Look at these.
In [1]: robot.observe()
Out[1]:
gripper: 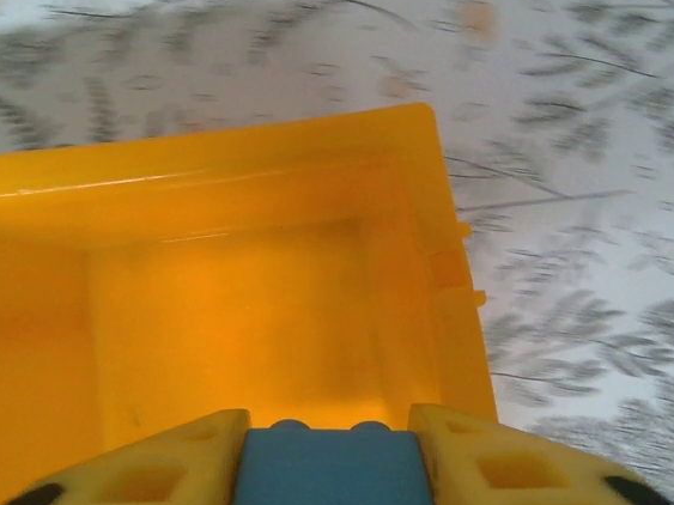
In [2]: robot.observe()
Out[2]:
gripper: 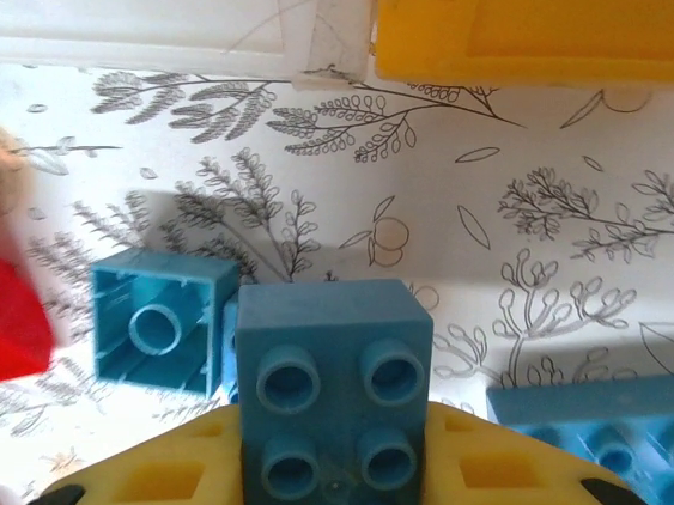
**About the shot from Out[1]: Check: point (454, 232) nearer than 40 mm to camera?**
No

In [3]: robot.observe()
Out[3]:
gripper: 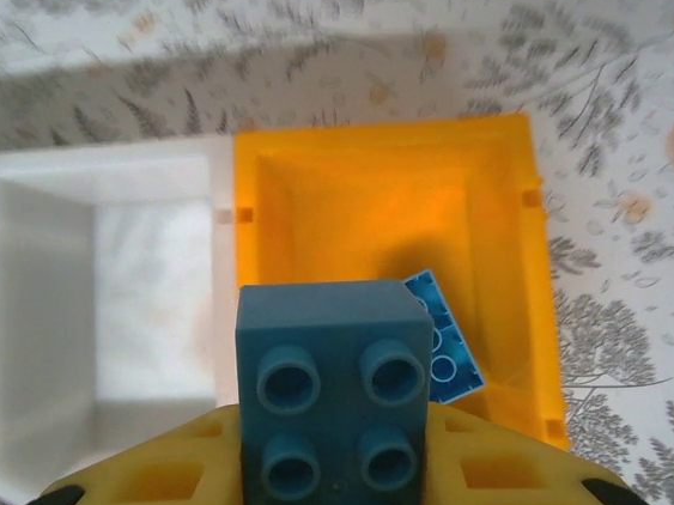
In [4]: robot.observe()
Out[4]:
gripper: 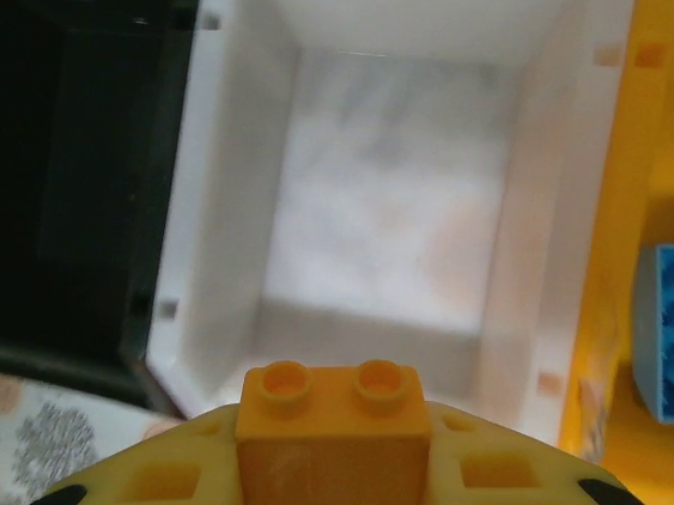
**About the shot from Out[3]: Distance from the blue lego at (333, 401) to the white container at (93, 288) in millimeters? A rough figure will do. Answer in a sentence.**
The Euclidean distance from the white container at (93, 288) to the blue lego at (333, 401) measures 245 mm.

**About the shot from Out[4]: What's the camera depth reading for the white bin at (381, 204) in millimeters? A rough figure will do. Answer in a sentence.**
In camera coordinates, the white bin at (381, 204) has a depth of 209 mm.

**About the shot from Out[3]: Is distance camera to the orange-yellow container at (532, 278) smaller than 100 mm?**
No

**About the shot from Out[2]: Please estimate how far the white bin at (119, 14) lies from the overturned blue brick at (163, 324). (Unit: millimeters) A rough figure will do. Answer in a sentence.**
The white bin at (119, 14) and the overturned blue brick at (163, 324) sit about 71 mm from each other.

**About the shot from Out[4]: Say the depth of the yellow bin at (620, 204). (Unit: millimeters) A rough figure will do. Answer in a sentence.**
The yellow bin at (620, 204) is at a depth of 122 mm.

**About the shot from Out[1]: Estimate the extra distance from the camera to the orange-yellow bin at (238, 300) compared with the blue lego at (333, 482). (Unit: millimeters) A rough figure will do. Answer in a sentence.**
The difference in camera distance, the orange-yellow bin at (238, 300) minus the blue lego at (333, 482), is 94 mm.

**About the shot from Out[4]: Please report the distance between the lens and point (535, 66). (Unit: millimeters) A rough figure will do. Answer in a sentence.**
Point (535, 66) has a depth from the camera of 177 mm.

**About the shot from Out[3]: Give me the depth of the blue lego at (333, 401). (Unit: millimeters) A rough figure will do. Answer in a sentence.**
The blue lego at (333, 401) lies at roughly 76 mm from the camera.

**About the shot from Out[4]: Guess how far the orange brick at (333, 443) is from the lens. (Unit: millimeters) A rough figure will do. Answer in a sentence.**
The depth of the orange brick at (333, 443) is 68 mm.

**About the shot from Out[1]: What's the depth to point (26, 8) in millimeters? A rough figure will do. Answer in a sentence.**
The distance from the camera to point (26, 8) is 174 mm.

